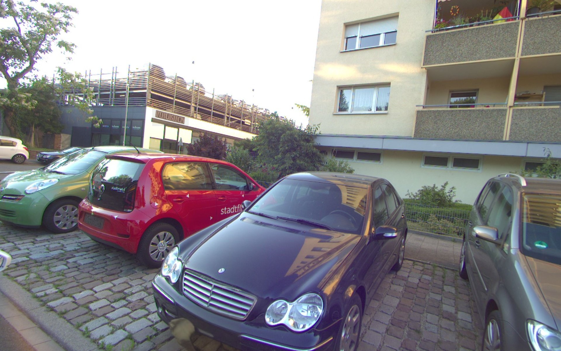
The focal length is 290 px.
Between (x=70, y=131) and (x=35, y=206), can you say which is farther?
(x=70, y=131)

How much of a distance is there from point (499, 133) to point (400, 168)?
11.2 feet

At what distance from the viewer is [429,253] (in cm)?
564

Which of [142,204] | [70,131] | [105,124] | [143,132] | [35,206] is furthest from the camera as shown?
[70,131]

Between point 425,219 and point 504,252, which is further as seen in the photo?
point 425,219

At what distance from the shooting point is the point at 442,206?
9.16 metres

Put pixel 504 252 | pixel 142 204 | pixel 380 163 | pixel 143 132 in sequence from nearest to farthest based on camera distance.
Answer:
pixel 504 252 < pixel 142 204 < pixel 380 163 < pixel 143 132

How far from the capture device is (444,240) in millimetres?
6865

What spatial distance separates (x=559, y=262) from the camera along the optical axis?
2137 millimetres

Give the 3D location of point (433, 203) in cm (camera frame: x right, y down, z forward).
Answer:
(462, 59, 880)

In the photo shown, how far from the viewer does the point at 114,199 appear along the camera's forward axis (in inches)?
150

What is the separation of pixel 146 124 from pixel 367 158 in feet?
75.8

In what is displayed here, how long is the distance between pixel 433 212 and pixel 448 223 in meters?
0.59

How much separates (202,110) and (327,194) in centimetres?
3866

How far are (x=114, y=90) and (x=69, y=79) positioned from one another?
8.32 meters

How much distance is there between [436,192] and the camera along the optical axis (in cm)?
910

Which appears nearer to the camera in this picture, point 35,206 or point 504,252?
point 504,252

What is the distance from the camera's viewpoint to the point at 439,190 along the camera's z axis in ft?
29.9

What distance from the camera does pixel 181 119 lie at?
30.9m

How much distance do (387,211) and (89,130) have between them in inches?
1478

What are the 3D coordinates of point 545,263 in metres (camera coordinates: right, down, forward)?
(1.89, 0.55, 2.07)

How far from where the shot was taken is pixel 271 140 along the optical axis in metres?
13.3

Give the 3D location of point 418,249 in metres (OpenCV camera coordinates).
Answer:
(2.74, 1.28, 5.78)
